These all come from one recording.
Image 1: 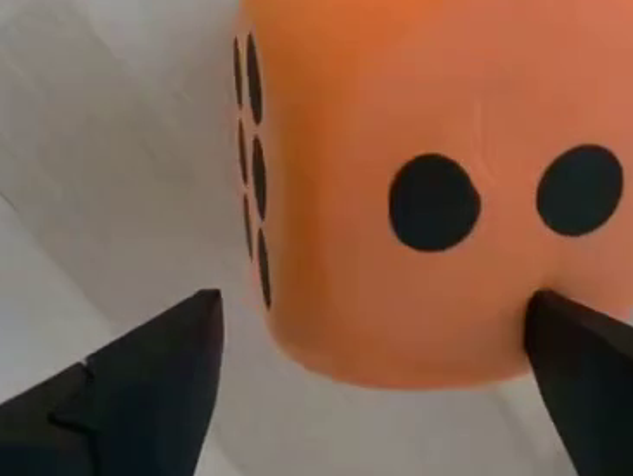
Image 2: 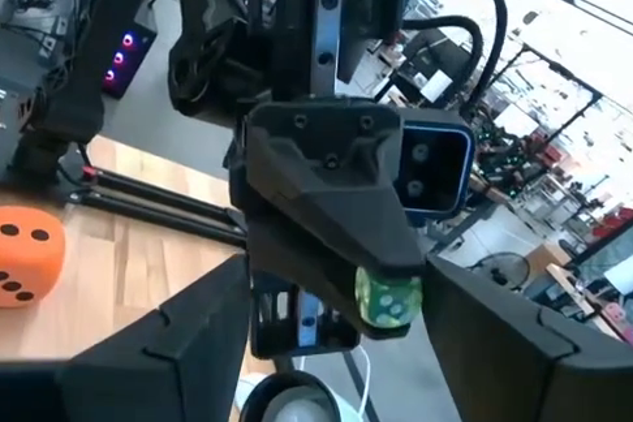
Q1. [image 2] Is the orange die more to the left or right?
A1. Left.

